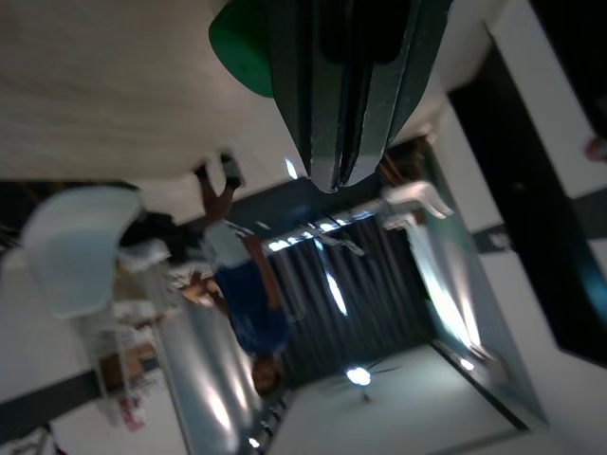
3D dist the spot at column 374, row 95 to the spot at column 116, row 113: 54 cm
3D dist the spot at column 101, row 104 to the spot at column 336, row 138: 51 cm
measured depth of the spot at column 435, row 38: 7 cm
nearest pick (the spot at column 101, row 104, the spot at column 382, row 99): The spot at column 382, row 99
